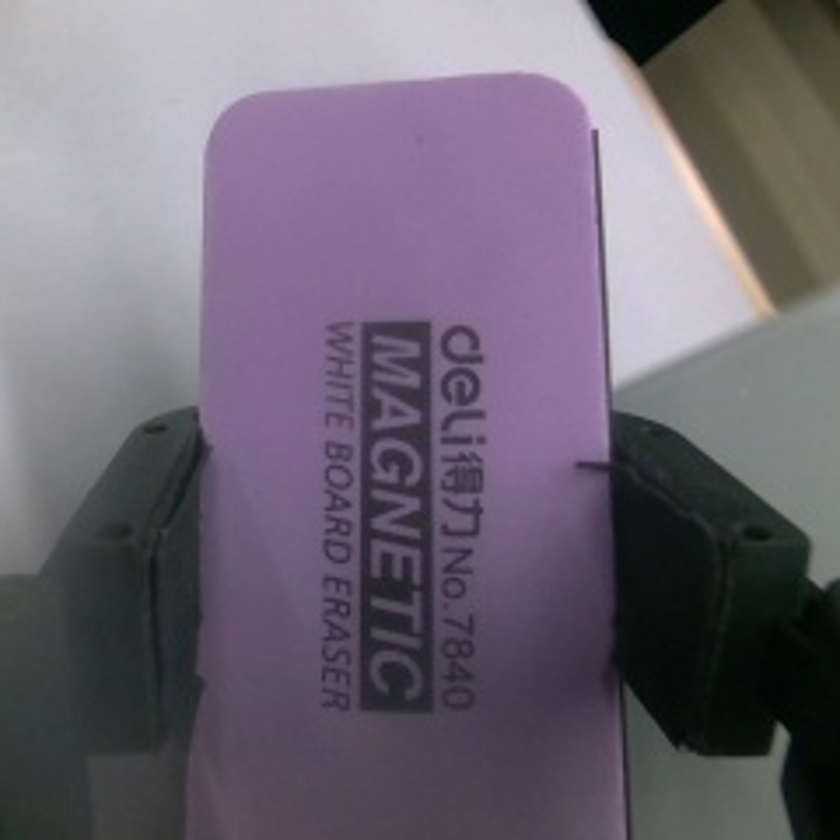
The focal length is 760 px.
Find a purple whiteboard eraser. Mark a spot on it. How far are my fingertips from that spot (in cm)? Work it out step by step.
Where the fingertips would meet: at (388, 463), depth ~ 11.2 cm
Purple whiteboard eraser: at (407, 719), depth ~ 7.5 cm
Forward = object depth - fingertip depth = 7.5 - 11.2 = -3.7 cm
Right of the fingertips ~ -0.1 cm
Down from the fingertips ~ 2.3 cm
Total distance = sqrt(forward**2 + right**2 + down**2) = sqrt((-3.7)**2 + (-0.1)**2 + 2.3**2) = 4.4 cm
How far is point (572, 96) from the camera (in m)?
0.08
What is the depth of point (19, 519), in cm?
12.0
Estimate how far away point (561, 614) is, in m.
0.07
